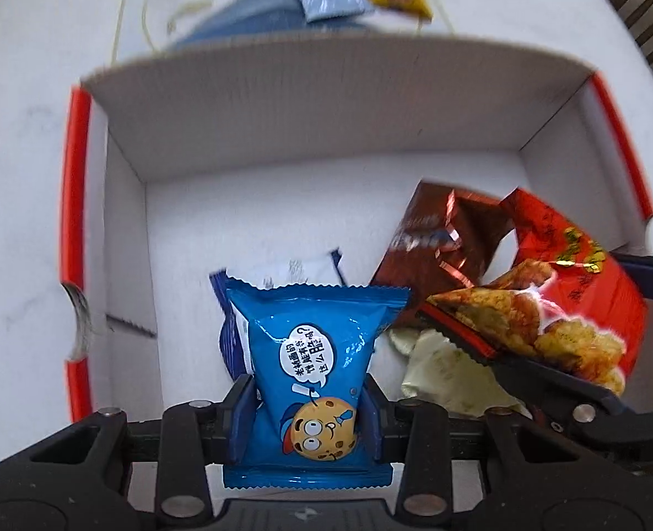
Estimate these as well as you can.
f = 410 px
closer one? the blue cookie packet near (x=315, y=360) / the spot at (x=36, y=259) blue cookie packet near (x=315, y=360)
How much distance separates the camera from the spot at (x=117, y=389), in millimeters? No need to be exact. 150
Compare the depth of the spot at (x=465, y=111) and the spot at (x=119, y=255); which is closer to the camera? spot at (x=119, y=255)
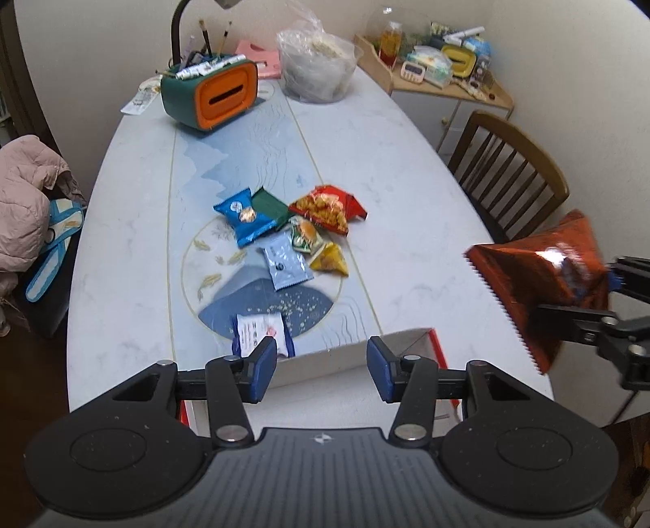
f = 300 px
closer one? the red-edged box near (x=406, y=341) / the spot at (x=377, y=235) red-edged box near (x=406, y=341)
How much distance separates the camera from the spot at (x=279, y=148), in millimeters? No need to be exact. 601
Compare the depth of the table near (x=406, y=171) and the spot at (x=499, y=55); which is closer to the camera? table near (x=406, y=171)
